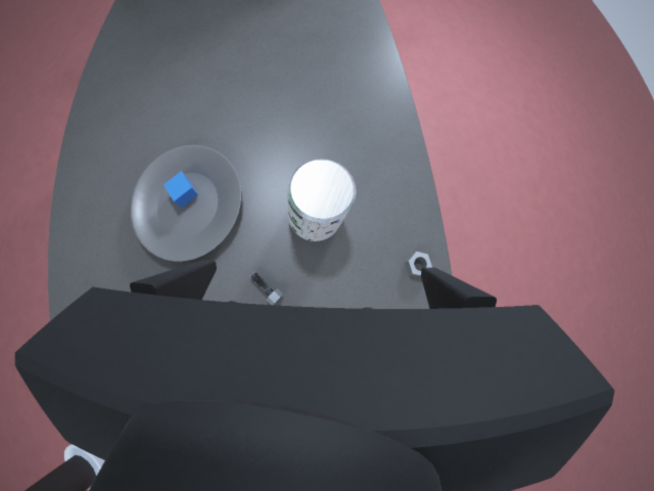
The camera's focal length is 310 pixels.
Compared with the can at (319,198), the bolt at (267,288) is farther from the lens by 7.2 cm.
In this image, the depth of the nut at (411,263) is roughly 41.4 cm.
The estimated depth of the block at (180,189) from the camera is 37.7 cm.
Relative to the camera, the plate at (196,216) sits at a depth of 40.4 cm.
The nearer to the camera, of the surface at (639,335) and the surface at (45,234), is the surface at (45,234).
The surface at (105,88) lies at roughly 42.6 cm from the camera.
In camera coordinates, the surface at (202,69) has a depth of 45.1 cm.
